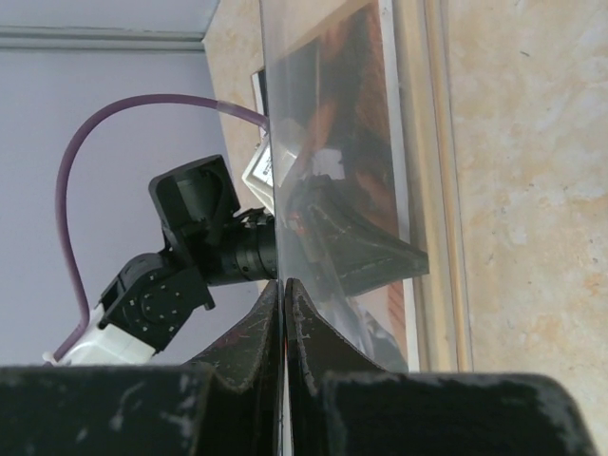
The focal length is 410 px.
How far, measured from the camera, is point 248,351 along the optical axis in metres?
0.083

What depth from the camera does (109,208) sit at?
72.4 centimetres

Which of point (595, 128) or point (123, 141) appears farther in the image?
point (123, 141)

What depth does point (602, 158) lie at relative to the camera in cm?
23.9

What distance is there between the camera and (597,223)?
24.7 cm

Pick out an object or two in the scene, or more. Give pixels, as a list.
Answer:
- clear pane [332,114]

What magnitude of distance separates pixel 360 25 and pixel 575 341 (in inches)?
12.34

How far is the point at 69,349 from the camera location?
33.2 centimetres

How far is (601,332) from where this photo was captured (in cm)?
25.5

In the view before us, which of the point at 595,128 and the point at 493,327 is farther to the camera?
the point at 493,327

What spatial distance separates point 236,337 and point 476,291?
290 millimetres

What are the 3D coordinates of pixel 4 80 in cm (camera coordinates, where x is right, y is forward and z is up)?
(-50.6, 67.8, 24.9)

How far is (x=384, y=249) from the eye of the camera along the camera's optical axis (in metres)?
0.366

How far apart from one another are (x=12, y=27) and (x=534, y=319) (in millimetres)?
861

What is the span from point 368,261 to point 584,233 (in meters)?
0.166

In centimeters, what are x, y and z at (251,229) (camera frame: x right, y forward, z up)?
(-4.7, 36.3, -0.1)

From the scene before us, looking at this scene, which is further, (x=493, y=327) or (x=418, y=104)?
(x=418, y=104)

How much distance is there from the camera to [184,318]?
1.143ft
